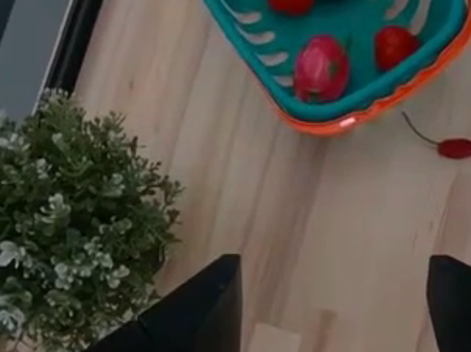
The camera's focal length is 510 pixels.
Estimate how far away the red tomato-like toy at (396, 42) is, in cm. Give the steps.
Physical size ≈ 3.4 cm
Opposite edges: (375, 56), (410, 33)
Size in pixels = sqrt((410 - 375)^2 + (56 - 33)^2) = 42 px
Distance = focal length * physical size / size in pixels = 510 * 3.4 / 42 = 41.3 cm
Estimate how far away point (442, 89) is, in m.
0.439
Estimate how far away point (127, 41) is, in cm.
51.6
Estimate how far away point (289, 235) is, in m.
0.443
